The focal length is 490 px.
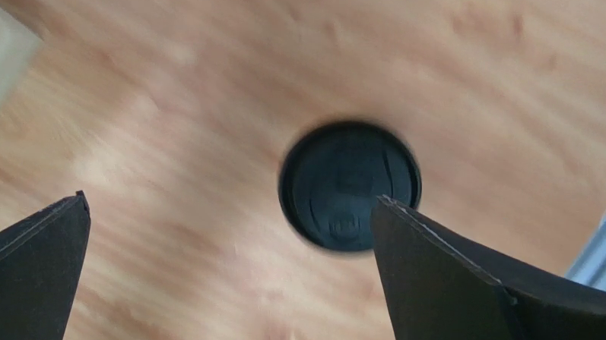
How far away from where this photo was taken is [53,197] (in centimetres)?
40.2

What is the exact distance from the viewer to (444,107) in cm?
40.6

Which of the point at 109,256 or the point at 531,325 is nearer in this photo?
the point at 531,325

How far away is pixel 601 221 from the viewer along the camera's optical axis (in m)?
0.43

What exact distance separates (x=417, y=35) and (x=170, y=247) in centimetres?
26.7

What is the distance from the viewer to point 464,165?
1.358 ft

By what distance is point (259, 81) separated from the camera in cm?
39.5

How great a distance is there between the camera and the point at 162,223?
41.0 centimetres

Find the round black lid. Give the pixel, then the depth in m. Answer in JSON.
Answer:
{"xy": [350, 184], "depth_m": 0.306}

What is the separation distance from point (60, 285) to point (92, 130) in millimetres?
305

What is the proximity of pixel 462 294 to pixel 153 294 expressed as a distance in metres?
0.37

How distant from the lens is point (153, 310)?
0.42 metres

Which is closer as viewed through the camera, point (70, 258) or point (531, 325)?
point (531, 325)

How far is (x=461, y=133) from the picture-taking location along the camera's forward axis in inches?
16.13

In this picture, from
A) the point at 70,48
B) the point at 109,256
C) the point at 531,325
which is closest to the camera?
the point at 531,325

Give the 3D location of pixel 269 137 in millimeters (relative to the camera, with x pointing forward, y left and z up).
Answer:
(403, 29, 27)

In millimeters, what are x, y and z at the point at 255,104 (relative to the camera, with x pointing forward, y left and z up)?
(398, 39, 54)

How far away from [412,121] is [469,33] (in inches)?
3.11
